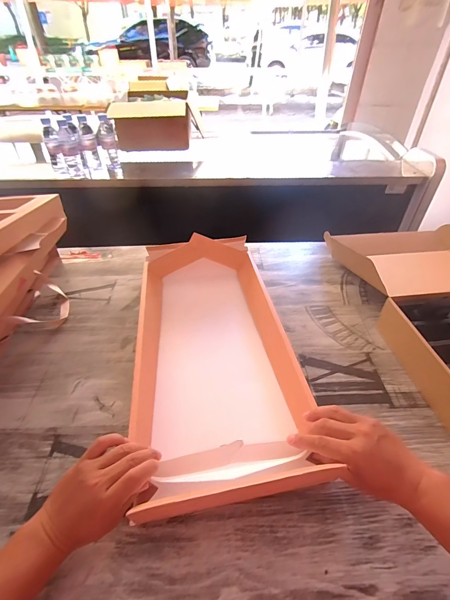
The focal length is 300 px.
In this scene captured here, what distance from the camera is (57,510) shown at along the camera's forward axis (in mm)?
350

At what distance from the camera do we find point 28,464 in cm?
45.3

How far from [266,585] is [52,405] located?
0.41 metres

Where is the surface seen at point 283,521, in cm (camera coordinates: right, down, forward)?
(7.8, 29.3, 40.2)

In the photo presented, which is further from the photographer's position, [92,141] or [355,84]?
[355,84]

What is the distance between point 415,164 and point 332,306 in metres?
0.91

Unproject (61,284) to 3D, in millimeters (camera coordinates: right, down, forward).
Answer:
(-420, -40, 779)

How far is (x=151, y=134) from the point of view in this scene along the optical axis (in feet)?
4.33

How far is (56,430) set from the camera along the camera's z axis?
49.0 cm

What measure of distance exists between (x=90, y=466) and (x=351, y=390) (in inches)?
17.29

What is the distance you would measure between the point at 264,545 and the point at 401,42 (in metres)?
2.52

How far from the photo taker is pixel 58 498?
1.175ft

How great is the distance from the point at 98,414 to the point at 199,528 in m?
0.24

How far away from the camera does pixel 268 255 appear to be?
2.939ft

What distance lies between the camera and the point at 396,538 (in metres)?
0.39

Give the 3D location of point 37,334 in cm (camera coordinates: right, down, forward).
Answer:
(-39.9, 7.4, 64.7)

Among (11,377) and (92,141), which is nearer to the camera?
(11,377)

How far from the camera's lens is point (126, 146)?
4.486ft

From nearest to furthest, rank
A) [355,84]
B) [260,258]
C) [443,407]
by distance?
1. [443,407]
2. [260,258]
3. [355,84]

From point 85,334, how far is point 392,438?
583mm

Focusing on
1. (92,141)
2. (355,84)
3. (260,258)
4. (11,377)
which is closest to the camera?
(11,377)

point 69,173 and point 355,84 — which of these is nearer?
point 69,173

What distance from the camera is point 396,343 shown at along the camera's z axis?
60.0 centimetres
